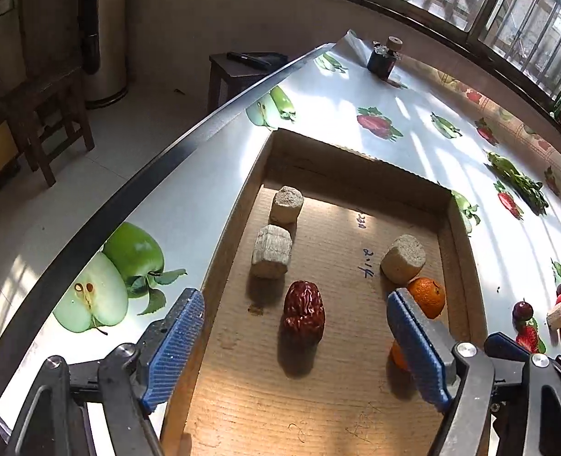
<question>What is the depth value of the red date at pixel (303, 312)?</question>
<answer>About 6.5 inches.</answer>
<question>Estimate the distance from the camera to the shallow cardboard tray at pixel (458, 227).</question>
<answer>About 9.3 inches.</answer>
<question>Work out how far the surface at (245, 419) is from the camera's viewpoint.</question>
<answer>About 5.5 inches.</answer>
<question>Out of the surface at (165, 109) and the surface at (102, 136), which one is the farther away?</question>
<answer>The surface at (165, 109).</answer>
